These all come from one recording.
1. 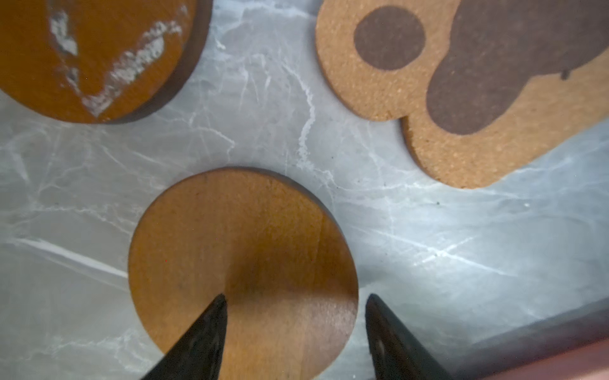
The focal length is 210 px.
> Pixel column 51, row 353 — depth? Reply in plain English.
The picture puts pixel column 51, row 353 at a depth of 5.2in.
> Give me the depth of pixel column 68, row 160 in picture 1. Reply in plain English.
The distance from the camera to pixel column 68, row 160 in picture 1 is 4.1in.
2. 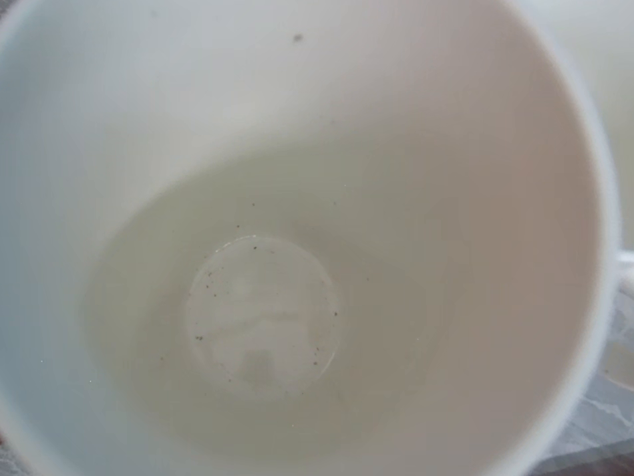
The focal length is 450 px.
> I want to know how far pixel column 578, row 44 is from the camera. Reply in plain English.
The estimated depth of pixel column 578, row 44 from the camera is 6.1in.
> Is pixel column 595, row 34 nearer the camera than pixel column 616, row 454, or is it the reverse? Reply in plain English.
Of pixel column 595, row 34 and pixel column 616, row 454, the one in front from the camera's view is pixel column 595, row 34.
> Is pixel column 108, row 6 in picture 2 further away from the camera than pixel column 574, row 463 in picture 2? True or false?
False.
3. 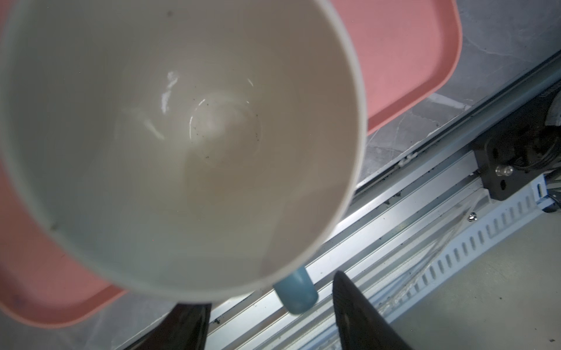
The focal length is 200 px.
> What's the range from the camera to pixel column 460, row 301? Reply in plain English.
The distance between the lens and pixel column 460, row 301 is 8.9in.
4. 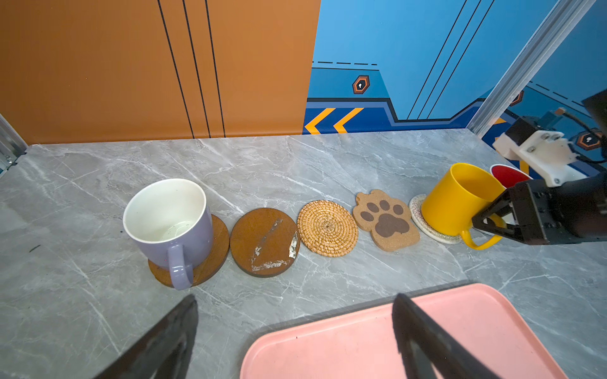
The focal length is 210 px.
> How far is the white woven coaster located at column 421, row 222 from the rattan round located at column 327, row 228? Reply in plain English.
The estimated distance from the rattan round located at column 327, row 228 to the white woven coaster located at column 421, row 222 is 7.1in.
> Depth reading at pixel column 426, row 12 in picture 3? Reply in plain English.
The camera is separated from pixel column 426, row 12 in picture 3 by 6.2in.
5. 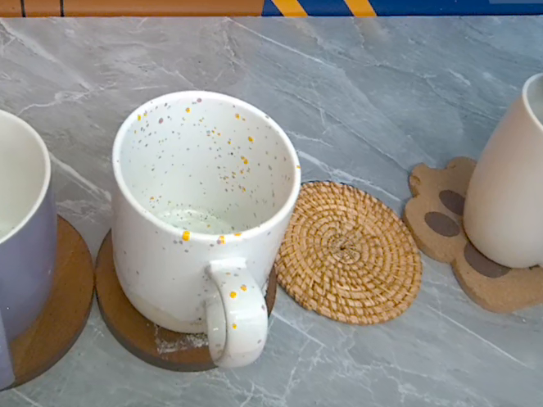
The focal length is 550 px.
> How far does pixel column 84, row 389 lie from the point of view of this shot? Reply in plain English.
The distance between the lens and pixel column 84, row 389 is 11.3in.
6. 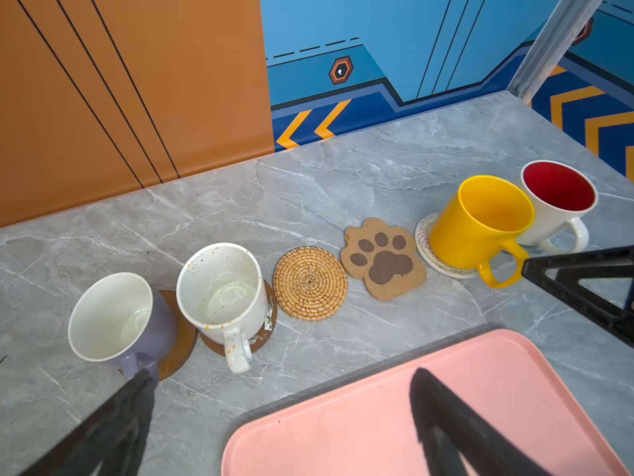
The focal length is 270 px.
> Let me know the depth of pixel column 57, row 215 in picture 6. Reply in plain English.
The depth of pixel column 57, row 215 in picture 6 is 16.6in.
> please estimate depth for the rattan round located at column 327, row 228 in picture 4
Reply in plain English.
The rattan round located at column 327, row 228 in picture 4 appears at a camera distance of 14.4in.
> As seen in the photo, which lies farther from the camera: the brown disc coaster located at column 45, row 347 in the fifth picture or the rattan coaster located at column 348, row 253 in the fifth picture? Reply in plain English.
Given the brown disc coaster located at column 45, row 347 in the fifth picture and the rattan coaster located at column 348, row 253 in the fifth picture, the farther one from the lens is the rattan coaster.
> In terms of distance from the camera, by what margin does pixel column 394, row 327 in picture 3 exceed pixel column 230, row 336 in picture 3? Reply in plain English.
The camera's distance to pixel column 394, row 327 in picture 3 is greater than its distance to pixel column 230, row 336 in picture 3 by 1.3in.
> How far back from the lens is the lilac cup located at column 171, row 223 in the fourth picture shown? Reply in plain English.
The camera is separated from the lilac cup located at column 171, row 223 in the fourth picture shown by 12.1in.
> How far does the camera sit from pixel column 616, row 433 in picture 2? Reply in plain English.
The distance between the lens and pixel column 616, row 433 in picture 2 is 8.6in.
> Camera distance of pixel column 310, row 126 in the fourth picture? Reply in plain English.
Measured from the camera, pixel column 310, row 126 in the fourth picture is 22.7in away.
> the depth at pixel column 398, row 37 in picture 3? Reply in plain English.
The range from the camera to pixel column 398, row 37 in picture 3 is 6.2in.
